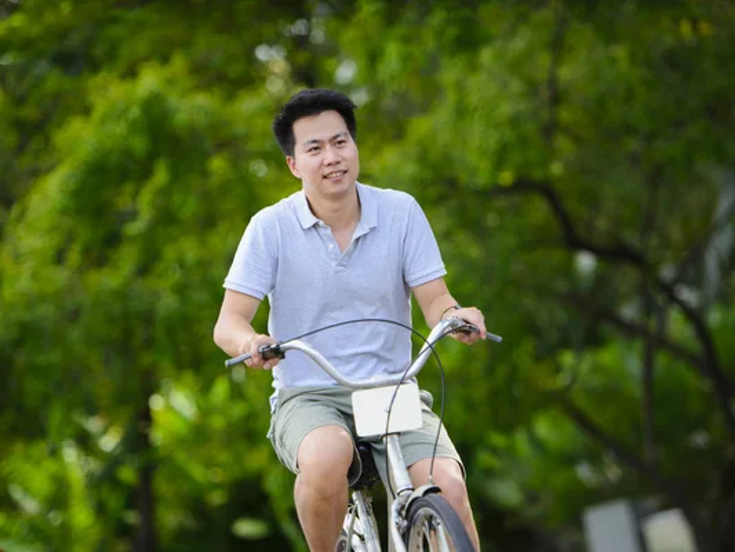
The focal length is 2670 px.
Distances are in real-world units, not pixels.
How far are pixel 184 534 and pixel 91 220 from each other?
55.4ft

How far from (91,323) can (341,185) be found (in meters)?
12.7

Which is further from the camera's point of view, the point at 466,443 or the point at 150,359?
the point at 466,443

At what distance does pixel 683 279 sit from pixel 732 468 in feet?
26.8

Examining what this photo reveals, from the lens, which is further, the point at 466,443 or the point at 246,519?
the point at 246,519

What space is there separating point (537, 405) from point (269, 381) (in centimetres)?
548

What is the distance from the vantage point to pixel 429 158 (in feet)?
74.4

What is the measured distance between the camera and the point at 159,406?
3484 cm

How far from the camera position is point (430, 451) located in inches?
295

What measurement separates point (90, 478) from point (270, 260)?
19.7 m

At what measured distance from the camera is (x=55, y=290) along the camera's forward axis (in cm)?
2058

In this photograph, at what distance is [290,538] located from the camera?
38030 mm

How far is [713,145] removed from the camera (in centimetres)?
2189

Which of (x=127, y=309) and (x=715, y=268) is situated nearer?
(x=127, y=309)

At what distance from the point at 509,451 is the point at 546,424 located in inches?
35.1

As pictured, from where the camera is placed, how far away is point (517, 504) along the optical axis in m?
37.3

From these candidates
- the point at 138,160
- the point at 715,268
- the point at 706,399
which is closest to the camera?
the point at 138,160

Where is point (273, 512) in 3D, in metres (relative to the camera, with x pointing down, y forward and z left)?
(3.29, 37.15, 1.31)

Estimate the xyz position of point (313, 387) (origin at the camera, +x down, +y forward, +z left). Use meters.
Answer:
(0.32, 7.79, 0.16)

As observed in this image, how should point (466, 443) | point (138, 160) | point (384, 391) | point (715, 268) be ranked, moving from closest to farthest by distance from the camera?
point (384, 391)
point (138, 160)
point (466, 443)
point (715, 268)

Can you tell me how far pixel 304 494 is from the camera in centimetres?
736

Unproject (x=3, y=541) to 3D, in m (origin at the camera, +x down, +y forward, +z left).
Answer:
(3.19, 32.09, 4.38)

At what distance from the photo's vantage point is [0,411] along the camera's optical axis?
20731mm
